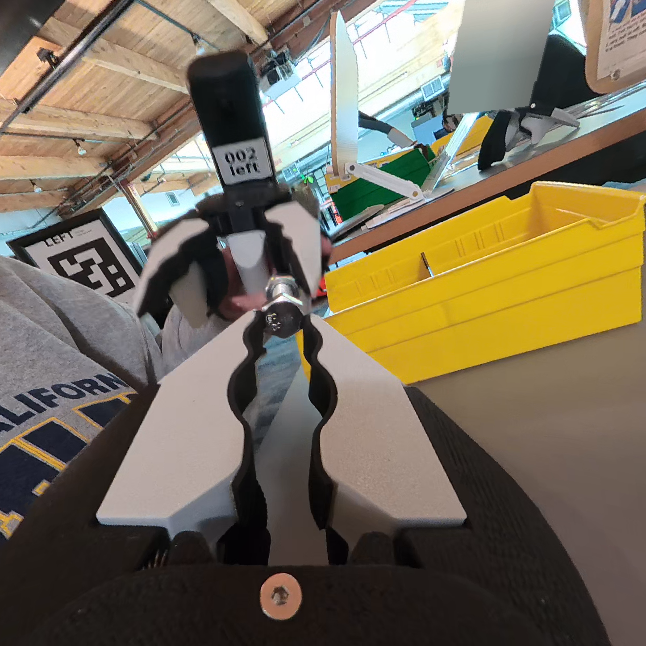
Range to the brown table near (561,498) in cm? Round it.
Approximately 21 cm
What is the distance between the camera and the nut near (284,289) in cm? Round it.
Approximately 15 cm
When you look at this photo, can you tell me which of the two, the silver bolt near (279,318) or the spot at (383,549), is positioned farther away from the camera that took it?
The silver bolt near (279,318)
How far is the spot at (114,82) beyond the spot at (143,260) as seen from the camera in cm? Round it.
Approximately 234 cm
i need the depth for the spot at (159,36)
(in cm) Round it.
Approximately 429 cm
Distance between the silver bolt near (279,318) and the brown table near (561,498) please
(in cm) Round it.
Approximately 19 cm
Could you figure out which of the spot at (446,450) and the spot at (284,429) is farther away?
The spot at (284,429)
